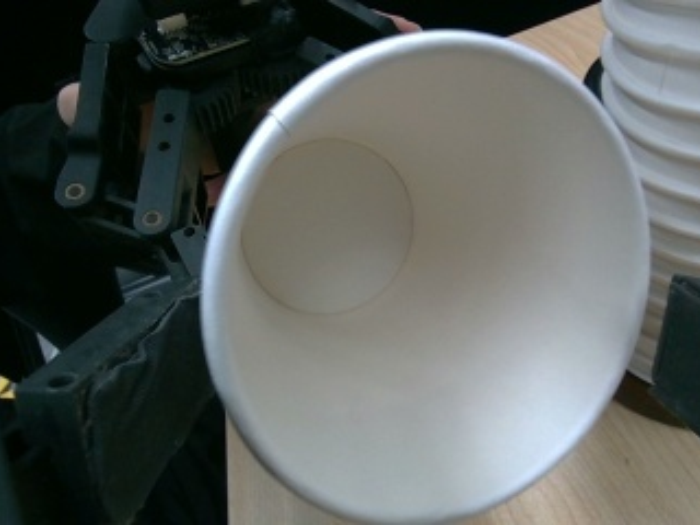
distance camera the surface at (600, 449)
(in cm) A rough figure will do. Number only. 19
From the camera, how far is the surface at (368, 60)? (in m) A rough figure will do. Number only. 0.07
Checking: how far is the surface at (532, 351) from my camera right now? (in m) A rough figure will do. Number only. 0.11
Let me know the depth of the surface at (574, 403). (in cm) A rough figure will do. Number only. 10
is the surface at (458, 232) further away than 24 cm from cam no
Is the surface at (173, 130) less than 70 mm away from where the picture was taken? no
